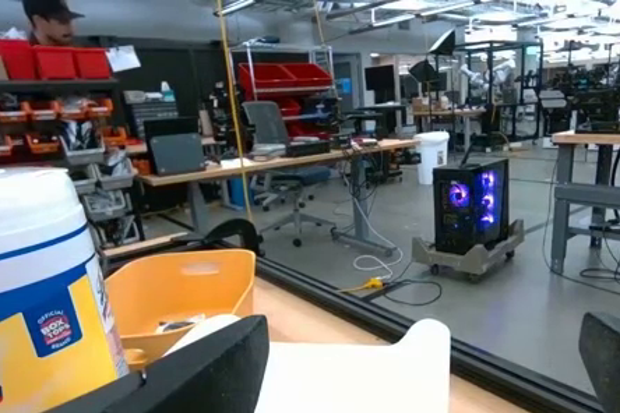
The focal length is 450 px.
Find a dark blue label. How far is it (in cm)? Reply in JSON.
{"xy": [52, 321], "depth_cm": 16.7}
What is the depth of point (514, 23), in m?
4.630
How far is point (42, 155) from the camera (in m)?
2.277
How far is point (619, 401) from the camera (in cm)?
9.1
